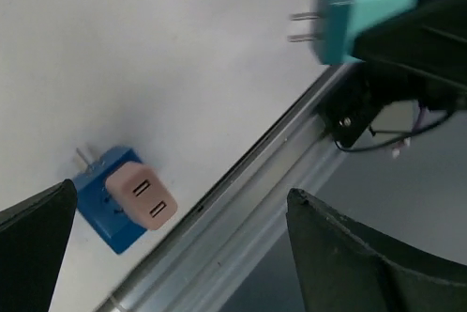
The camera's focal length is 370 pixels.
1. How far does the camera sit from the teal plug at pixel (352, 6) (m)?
0.184
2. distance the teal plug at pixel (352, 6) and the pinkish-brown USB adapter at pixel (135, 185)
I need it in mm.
157
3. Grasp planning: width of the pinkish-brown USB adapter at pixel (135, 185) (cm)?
3.1
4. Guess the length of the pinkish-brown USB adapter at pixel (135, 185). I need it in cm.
4.6
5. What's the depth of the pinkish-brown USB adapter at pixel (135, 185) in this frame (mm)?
230
